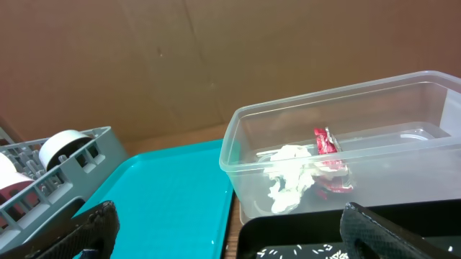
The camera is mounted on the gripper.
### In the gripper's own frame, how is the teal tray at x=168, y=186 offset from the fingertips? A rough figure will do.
left 118 millimetres; down 220 millimetres; forward 293 millimetres

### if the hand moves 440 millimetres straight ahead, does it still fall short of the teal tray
no

